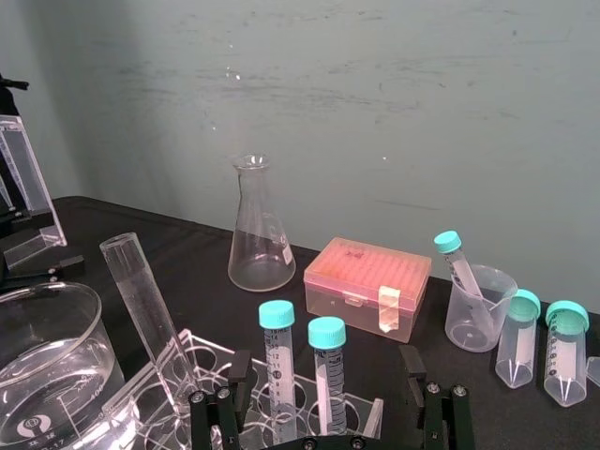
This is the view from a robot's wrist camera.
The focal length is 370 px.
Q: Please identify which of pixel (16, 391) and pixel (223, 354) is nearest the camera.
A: pixel (16, 391)
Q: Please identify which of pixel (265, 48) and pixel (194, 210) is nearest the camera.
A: pixel (265, 48)
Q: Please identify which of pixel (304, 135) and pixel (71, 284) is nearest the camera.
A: pixel (71, 284)
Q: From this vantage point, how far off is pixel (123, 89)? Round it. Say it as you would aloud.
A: ninety-four centimetres
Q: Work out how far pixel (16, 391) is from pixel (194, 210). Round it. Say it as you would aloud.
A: eighty-three centimetres
